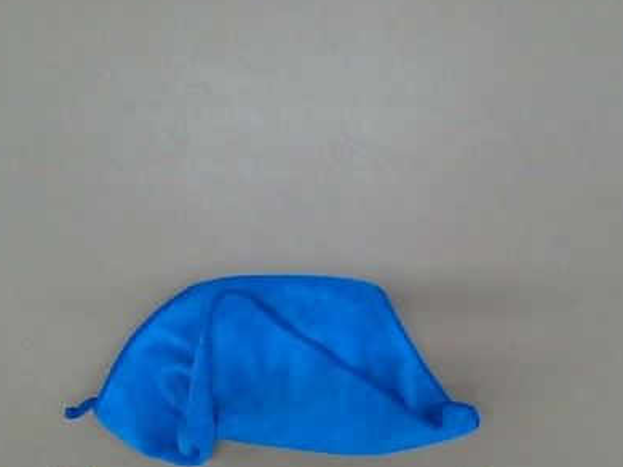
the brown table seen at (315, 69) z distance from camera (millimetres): 537
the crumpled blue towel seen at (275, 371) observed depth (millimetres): 548
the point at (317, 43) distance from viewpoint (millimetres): 536
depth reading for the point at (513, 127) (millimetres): 540
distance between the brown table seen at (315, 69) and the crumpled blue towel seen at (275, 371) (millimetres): 266
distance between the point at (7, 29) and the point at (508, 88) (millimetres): 433
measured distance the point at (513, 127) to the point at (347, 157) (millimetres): 147
